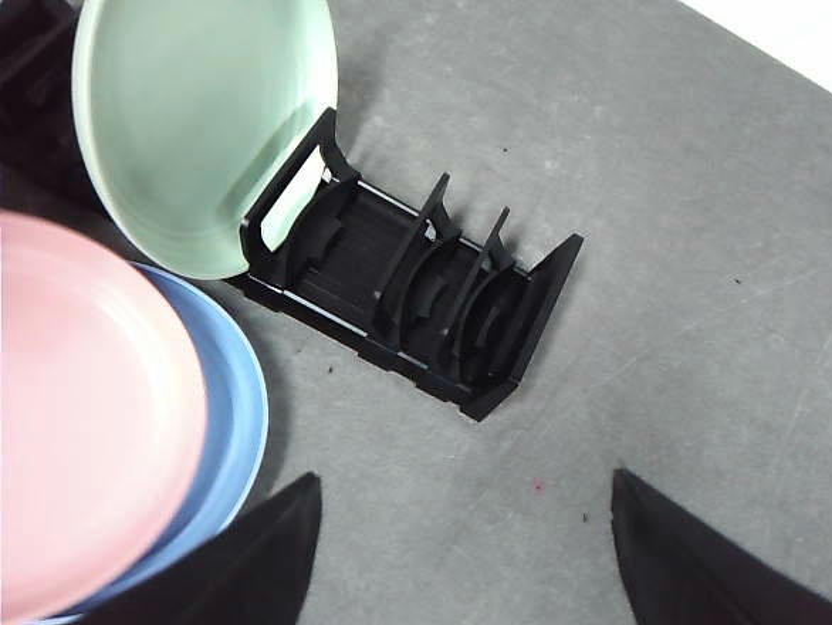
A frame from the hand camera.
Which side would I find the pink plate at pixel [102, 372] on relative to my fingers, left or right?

left

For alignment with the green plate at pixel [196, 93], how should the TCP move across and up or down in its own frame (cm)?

left: 14.7, then up: 7.0

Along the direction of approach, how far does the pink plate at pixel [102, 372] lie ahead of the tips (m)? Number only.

0.215

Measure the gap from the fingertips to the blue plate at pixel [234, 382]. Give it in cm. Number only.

29.2

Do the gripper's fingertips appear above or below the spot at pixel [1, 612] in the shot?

above

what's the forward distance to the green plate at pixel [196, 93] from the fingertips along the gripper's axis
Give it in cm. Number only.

27.1

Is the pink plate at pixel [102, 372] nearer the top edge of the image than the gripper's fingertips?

yes

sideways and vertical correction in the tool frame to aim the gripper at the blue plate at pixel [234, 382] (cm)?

left: 13.7, then down: 9.0

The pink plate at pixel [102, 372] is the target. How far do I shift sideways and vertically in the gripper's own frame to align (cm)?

left: 19.7, then down: 7.2

